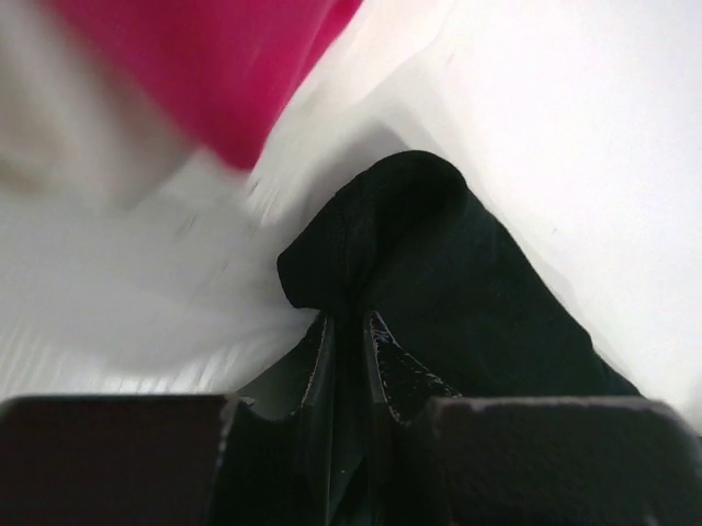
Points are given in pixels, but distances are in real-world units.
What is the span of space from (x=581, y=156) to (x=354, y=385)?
0.160 metres

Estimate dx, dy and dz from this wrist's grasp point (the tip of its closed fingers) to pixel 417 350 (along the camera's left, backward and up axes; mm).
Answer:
(-25, -11, -13)

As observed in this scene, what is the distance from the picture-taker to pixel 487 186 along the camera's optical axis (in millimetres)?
181

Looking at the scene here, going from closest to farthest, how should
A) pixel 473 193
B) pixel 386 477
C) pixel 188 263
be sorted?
pixel 386 477, pixel 188 263, pixel 473 193

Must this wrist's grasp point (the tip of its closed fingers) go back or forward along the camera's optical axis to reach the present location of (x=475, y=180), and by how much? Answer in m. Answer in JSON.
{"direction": "forward", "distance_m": 0.027}

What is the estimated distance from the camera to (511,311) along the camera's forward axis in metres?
0.199

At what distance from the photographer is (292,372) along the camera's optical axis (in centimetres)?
9.0

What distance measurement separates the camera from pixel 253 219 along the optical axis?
5.22 inches

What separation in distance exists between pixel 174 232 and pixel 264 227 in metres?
0.027

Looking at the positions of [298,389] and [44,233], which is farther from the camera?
[44,233]

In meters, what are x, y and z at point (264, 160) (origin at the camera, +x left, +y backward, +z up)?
(0.027, -0.128, 0.033)

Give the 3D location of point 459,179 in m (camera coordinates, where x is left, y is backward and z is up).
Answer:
(-0.039, -0.161, 0.034)

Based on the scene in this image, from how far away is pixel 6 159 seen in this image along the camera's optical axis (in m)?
0.097

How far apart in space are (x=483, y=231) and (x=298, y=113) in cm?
9.0

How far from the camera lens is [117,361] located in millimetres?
124

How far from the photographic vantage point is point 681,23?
216 mm

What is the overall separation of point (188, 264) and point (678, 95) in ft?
0.887

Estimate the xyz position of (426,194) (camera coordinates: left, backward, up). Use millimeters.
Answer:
(-26, -156, 27)

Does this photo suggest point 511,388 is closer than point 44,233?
No

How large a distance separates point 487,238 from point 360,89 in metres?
0.082

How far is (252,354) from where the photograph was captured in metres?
0.147

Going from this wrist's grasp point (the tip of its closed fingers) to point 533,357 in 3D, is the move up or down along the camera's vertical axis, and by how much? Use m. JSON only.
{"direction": "down", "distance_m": 0.027}

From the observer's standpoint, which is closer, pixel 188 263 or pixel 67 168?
pixel 67 168

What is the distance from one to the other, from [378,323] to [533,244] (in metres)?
0.120

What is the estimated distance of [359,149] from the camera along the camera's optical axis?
0.472ft

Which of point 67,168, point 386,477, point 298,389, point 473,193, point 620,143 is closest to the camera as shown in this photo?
point 386,477

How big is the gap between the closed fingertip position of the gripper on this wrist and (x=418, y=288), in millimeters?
28
